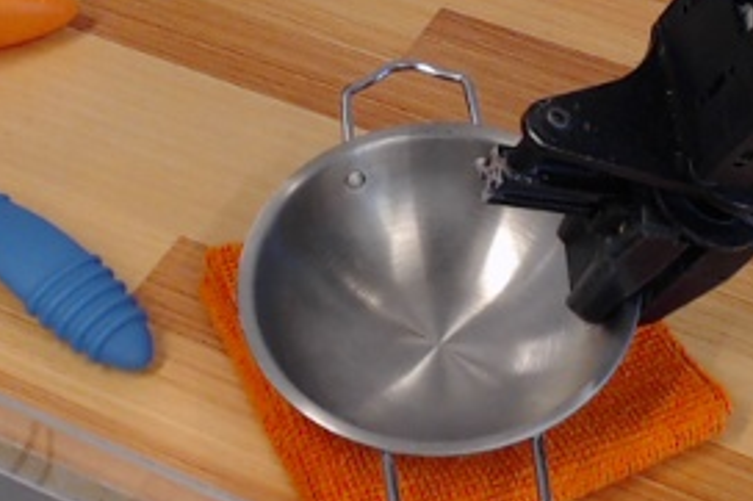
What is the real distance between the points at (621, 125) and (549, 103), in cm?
1.7
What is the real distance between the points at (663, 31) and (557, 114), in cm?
4.1
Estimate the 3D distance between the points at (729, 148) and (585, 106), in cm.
3.2
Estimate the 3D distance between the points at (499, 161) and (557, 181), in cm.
1.4
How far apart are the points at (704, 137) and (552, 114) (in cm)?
3.4
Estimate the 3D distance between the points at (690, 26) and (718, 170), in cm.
3.5
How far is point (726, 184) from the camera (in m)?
0.366
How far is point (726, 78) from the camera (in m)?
0.357
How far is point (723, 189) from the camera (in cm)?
36.8
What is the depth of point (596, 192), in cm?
37.6
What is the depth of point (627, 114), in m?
0.367
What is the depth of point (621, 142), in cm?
36.2
